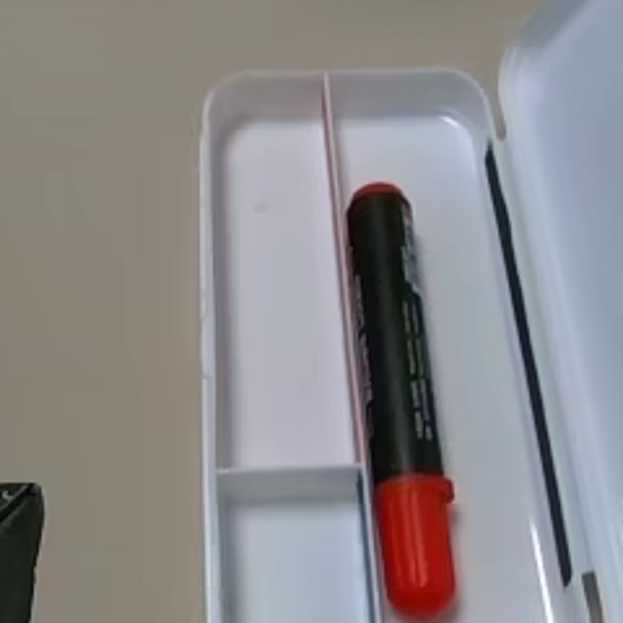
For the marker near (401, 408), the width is 0.017m.
